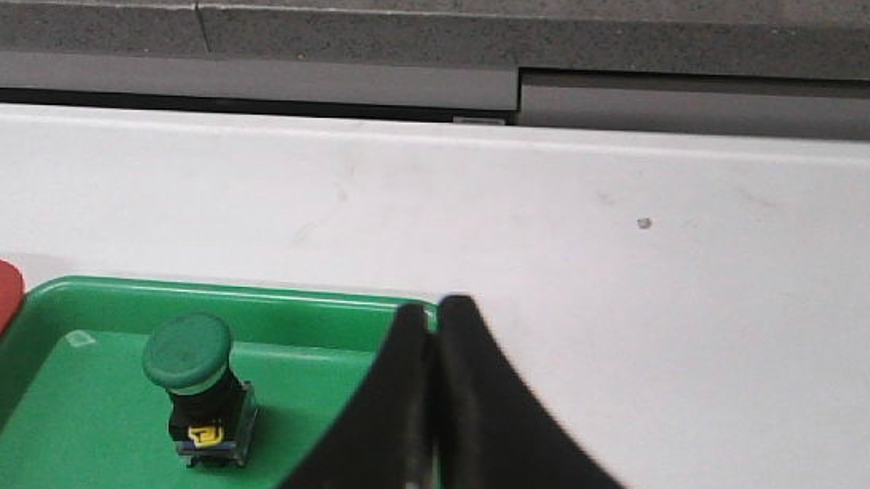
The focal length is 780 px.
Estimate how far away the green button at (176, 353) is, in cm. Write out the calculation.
Actual span ≈ 3.7 cm
Opposite edges: (143, 353), (228, 353)
Apparent span = 228 − 143 = 85 px
Depth = focal length × actual span / apparent span = 780 × 3.7 / 85 = 34.0 cm
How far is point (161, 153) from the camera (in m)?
0.577
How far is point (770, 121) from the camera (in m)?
0.564
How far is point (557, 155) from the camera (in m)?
0.559
